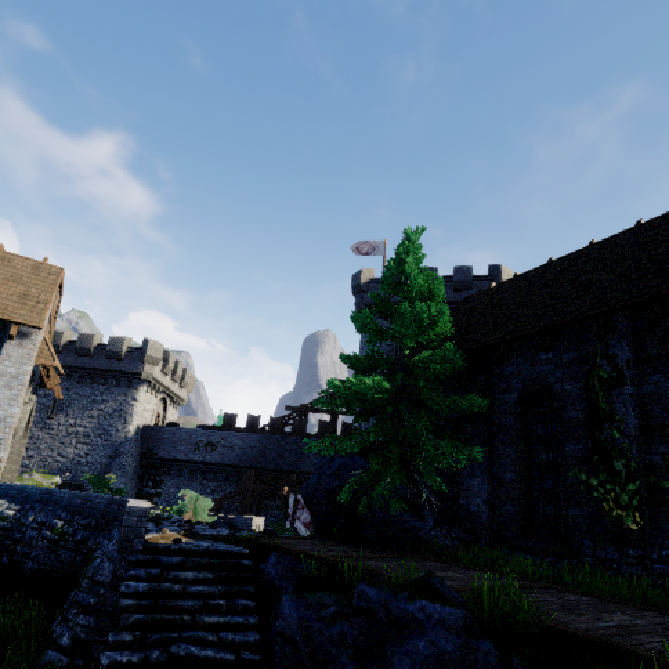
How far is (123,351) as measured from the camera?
35729mm

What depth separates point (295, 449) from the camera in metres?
33.5

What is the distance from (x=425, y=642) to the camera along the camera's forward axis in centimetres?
401

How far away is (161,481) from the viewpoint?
34511 mm

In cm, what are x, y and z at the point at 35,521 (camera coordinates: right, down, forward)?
(-787, 494, 1108)

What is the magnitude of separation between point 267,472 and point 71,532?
77.4ft

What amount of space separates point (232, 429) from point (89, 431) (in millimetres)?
11155

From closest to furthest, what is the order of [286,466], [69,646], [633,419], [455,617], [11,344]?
1. [455,617]
2. [69,646]
3. [633,419]
4. [11,344]
5. [286,466]

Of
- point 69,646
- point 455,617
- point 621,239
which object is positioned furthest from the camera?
point 621,239

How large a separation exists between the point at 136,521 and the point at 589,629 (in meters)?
7.25

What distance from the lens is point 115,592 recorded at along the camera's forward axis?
716 centimetres

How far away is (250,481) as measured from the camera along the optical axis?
3007 cm

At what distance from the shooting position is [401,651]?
4146mm

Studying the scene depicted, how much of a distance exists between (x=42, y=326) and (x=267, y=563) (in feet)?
40.8

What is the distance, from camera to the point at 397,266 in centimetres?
1370

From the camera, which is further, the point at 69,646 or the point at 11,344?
the point at 11,344

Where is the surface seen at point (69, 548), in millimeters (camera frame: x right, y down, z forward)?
(-6435, 5206, 10204)

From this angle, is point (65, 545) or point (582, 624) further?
point (65, 545)

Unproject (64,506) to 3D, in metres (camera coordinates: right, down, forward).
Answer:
(-7.21, 4.61, 11.29)

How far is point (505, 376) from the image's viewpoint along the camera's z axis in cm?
1283

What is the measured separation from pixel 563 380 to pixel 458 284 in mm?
22347

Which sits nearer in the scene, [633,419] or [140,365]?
[633,419]

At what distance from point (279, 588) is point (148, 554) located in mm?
2526
